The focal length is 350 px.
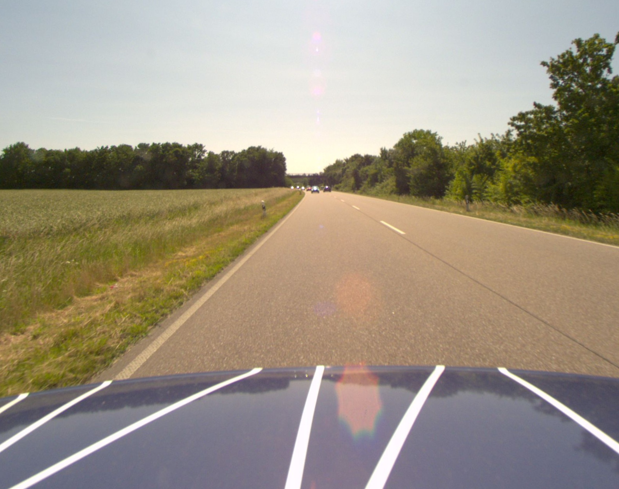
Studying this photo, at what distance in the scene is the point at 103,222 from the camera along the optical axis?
43.4ft

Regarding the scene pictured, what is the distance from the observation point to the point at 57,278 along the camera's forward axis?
7.35m

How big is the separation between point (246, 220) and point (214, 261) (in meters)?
11.3

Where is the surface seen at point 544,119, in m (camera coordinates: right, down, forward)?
(10.62, -5.65, 15.04)

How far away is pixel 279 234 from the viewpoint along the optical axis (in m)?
12.2

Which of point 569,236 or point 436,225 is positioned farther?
point 436,225

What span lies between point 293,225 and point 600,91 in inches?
570

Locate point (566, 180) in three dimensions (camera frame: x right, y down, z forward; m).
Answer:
(11.44, -2.86, 15.19)

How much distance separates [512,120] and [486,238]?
11.1m

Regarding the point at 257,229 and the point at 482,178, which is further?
the point at 482,178

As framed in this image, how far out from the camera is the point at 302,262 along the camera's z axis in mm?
7914

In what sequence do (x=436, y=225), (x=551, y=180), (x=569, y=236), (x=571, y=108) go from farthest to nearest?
(x=551, y=180) > (x=571, y=108) > (x=436, y=225) > (x=569, y=236)

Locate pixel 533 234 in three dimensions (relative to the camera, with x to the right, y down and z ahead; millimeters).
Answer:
(6688, -308, 10476)

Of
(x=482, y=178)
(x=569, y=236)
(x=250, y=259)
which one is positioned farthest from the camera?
(x=482, y=178)

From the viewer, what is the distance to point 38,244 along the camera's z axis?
9811 mm

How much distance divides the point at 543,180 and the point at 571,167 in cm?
253

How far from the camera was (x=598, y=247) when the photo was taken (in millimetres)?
8354

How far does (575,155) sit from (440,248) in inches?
414

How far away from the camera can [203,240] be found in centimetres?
1293

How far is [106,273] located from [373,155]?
71.6 m

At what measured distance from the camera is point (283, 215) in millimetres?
19061

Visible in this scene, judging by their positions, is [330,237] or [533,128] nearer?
[330,237]

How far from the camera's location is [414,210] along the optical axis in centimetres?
2052
